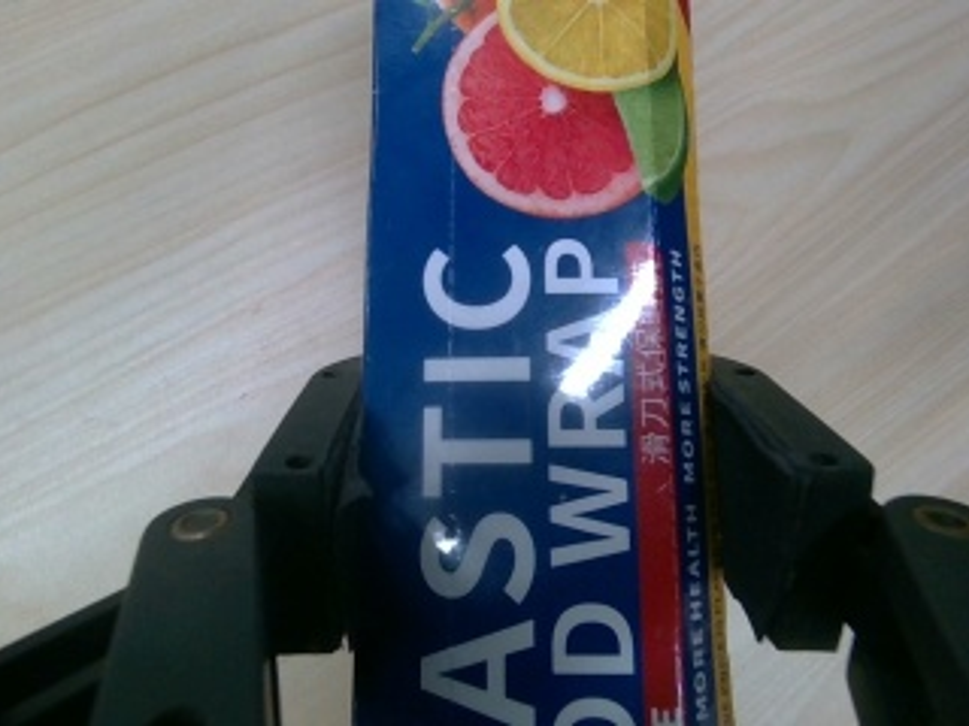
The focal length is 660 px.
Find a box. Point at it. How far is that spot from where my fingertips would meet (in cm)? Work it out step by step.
Where the fingertips would meet: at (525, 407), depth ≈ 11.4 cm
Box: at (543, 612), depth ≈ 7.1 cm
Forward = object depth − fingertip depth = 7.1 − 11.4 = -4.3 cm
Right of the fingertips ≈ -0.2 cm
Down from the fingertips ≈ 2.0 cm
Total distance = √(forward² + right² + down²) = √((-4.3)² + (-0.2)² + 2.0²) = 4.7 cm
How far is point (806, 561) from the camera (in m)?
0.070
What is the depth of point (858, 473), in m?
0.067
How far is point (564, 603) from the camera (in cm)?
7.2
